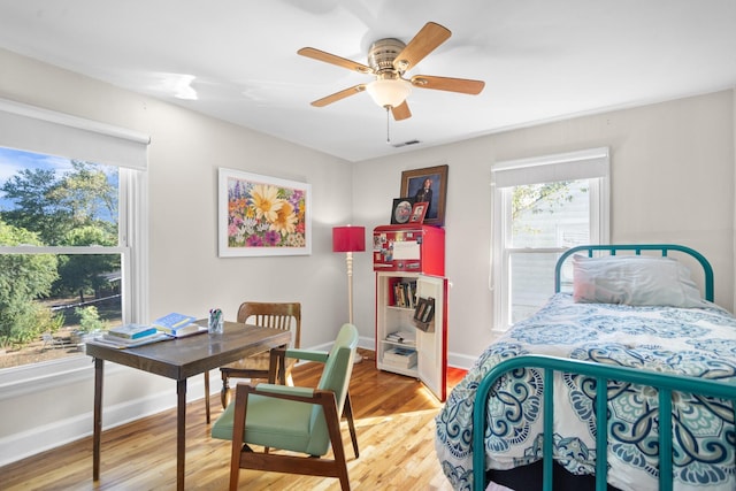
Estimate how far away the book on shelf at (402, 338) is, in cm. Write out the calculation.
Edge pixels: (386, 335), (415, 339)
Physical size: about 30.3 cm
Apparent size = sqrt((415 - 386)^2 + (339 - 335)^2) = 29 px
Focal length: about 370 px
Distance from the camera = focal length * physical size / apparent size = 370 * 30.3 / 29 = 386.6 cm
